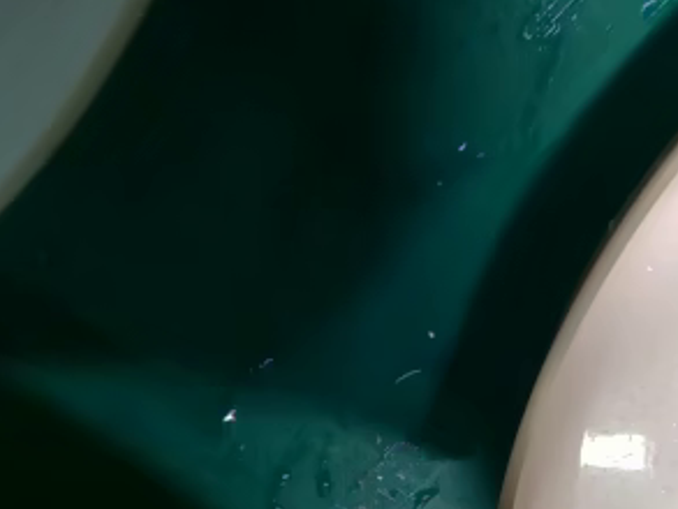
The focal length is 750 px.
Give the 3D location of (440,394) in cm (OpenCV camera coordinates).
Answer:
(1.4, 1.9, 10.3)

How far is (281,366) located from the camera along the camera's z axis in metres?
0.102

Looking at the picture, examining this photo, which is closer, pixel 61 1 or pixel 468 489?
pixel 61 1

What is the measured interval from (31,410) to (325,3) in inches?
2.51

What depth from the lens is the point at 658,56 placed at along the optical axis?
86 millimetres

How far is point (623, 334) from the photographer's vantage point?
9.6cm

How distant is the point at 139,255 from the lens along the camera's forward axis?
0.098m

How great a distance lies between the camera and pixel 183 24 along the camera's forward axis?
0.293ft

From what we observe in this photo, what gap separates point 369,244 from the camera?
9.6cm

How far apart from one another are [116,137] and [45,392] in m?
0.035

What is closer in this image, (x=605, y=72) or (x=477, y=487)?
(x=605, y=72)

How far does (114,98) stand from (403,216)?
3.5cm

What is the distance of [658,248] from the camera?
0.302ft

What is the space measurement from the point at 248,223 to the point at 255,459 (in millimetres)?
34

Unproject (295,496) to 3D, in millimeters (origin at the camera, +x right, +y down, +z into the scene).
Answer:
(-6, 34, 109)

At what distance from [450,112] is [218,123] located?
2.7 cm

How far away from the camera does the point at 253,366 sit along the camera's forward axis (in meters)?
0.103

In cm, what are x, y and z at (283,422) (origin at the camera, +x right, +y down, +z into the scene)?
(-0.7, 2.3, 10.5)

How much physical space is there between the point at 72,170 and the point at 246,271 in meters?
0.022

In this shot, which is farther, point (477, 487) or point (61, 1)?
point (477, 487)

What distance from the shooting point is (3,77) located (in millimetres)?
90
